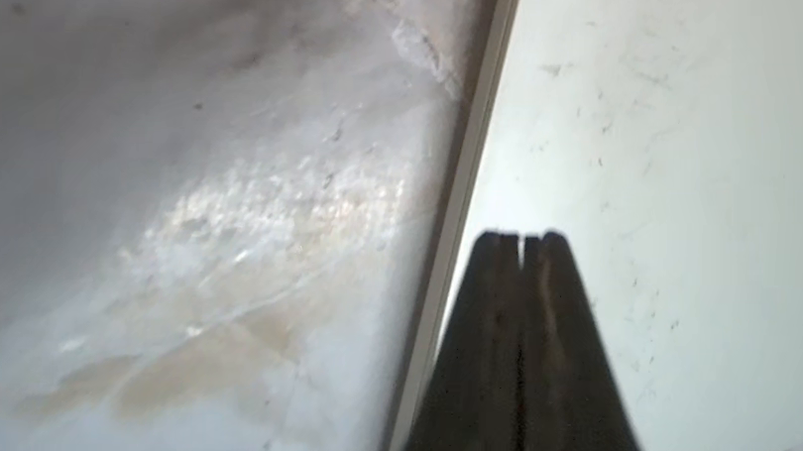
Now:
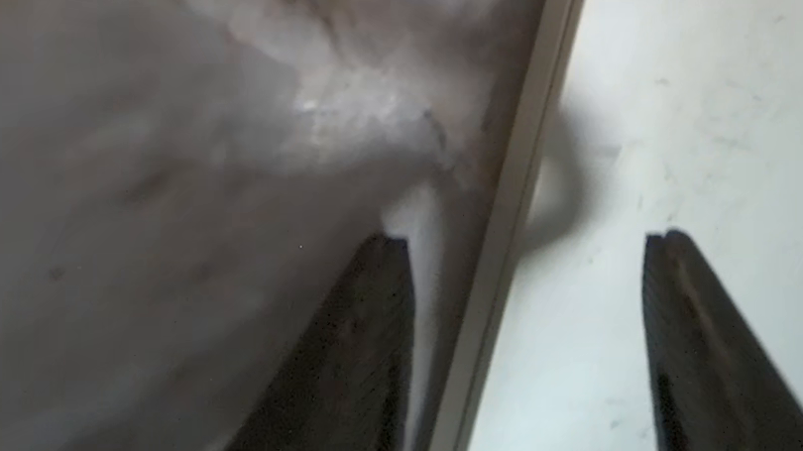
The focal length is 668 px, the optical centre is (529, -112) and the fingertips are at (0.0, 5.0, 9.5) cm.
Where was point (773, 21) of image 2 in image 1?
out of view
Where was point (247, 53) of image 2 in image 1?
out of view
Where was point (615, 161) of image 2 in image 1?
[555, 77]
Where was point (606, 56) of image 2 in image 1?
out of view
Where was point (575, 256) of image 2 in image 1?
[528, 144]
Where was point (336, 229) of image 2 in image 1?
[363, 106]
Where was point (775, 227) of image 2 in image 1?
[704, 158]
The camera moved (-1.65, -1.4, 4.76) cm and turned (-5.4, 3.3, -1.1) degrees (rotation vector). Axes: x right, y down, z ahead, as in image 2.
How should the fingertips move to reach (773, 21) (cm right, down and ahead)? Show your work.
Match in image 1: out of view, so can't triangulate
Depth ≈ 12.9 cm
Right of the camera ≈ 4.7 cm
Down from the camera ≈ 2.4 cm
From the fingertips = (right, down, depth) - fingertips = (4.7, 2.4, 12.9) - (0.0, 5.0, 9.5) = (4.7, -2.6, 3.4) cm
Would the fingertips close on that exact spot? no
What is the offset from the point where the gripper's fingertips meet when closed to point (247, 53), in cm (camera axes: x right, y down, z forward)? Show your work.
Match in image 1: out of view, so can't triangulate
Depth ≈ 7.8 cm
Right of the camera = (x - centre x) · depth / focal length = (247 - 529) · 7.8 / 668 = -3.3 cm
Down from the camera = (y - centre y) · depth / focal length = (53 - (-112)) · 7.8 / 668 = 1.9 cm
From the fingertips = (right, down, depth) - fingertips = (-3.3, 1.9, 7.8) - (0.0, 5.0, 9.5) = (-3.3, -3.1, -1.7) cm
Would the fingertips close on that exact spot? no
